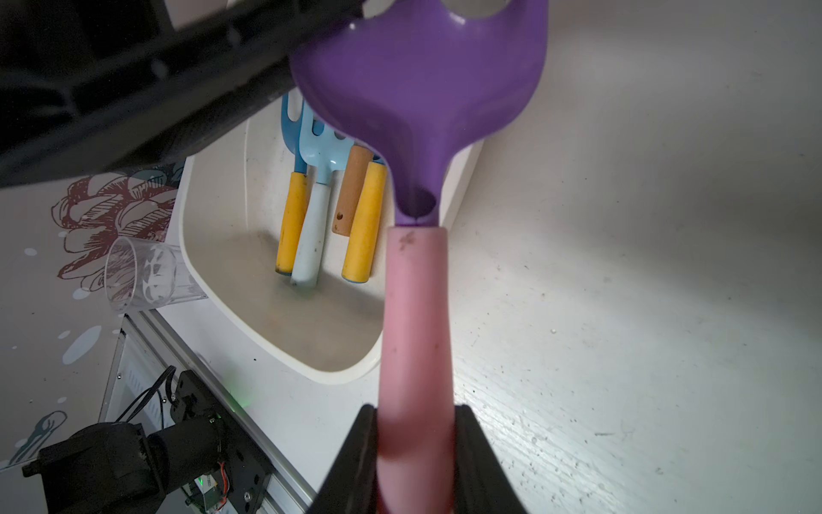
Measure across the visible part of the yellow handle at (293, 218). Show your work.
Actual size ≈ 9.9 cm
Edge pixels: (283, 273), (302, 173)
Size in pixels = √((302 - 283)² + (273 - 173)²) = 102 px
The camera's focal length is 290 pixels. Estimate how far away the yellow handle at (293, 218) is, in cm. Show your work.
Distance from the camera = focal length × actual size / size in pixels = 290 × 9.9 / 102 = 28.1 cm
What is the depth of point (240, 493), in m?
0.32
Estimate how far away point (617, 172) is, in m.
0.20
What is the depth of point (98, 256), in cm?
44.1
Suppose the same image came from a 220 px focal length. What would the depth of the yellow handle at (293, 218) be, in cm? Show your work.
Distance from the camera = focal length × actual size / size in pixels = 220 × 9.9 / 102 = 21.4 cm
